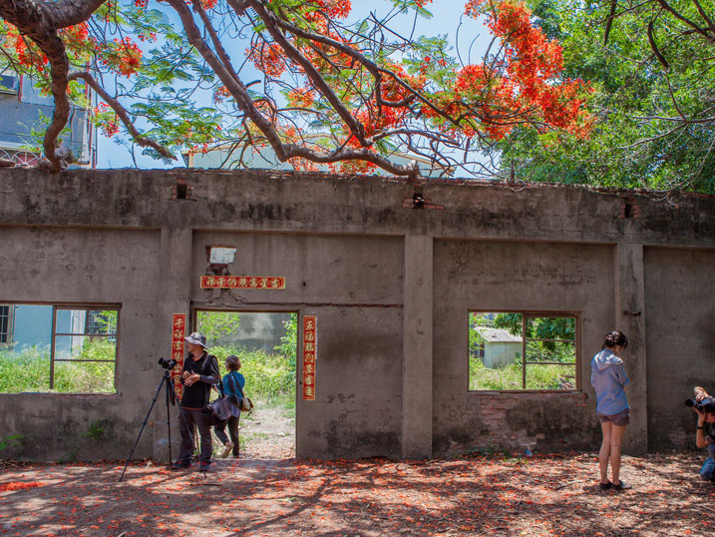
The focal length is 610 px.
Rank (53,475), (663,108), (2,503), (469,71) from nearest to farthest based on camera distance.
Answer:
(2,503), (53,475), (469,71), (663,108)

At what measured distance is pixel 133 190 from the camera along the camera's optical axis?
25.5ft

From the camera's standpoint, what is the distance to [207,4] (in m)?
7.78

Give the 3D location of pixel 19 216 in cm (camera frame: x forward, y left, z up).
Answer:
(768, 419, 65)

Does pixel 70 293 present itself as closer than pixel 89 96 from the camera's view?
Yes

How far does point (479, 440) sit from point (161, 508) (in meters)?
4.17

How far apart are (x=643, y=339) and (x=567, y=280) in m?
1.28

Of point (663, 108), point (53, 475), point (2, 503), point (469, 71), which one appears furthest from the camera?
point (663, 108)

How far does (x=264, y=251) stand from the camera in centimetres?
797

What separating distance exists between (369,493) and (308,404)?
6.06 feet

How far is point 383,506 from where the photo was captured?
5732 millimetres

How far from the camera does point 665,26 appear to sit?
8591 mm

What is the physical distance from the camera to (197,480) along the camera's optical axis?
666 cm

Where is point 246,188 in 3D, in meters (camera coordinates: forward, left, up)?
(7.90, 1.43, 1.04)

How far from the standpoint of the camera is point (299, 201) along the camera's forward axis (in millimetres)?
7931

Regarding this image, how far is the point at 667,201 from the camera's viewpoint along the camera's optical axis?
843cm

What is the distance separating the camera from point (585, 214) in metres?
8.31

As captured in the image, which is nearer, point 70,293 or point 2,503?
point 2,503

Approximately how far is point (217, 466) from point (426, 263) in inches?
143

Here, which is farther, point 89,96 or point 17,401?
point 89,96

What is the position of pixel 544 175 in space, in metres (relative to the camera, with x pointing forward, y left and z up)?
(12.94, -4.04, 2.01)

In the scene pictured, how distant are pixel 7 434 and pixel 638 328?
26.9ft

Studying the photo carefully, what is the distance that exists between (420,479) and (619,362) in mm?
2535
